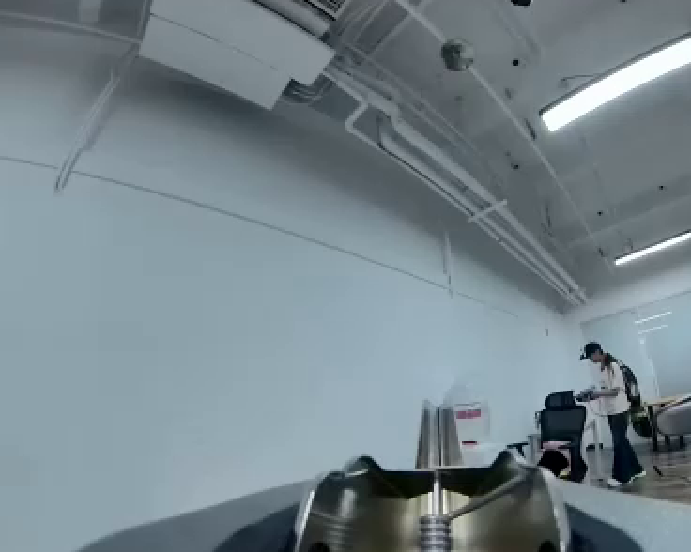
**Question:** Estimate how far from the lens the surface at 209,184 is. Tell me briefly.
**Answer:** 1.51 meters.

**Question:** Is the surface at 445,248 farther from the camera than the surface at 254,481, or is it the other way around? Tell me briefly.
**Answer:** That's the surface at 445,248.

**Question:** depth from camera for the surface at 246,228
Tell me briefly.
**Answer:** Its depth is about 1.54 meters.

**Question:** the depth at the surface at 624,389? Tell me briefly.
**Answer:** Estimated at 2.08 meters.

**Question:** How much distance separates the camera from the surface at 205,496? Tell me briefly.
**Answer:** 0.90 meters or so.

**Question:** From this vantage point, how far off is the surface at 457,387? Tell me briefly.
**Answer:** Depth: 1.76 meters.

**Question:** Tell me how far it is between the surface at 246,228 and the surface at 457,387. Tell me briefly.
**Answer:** Just about 1.66 meters.

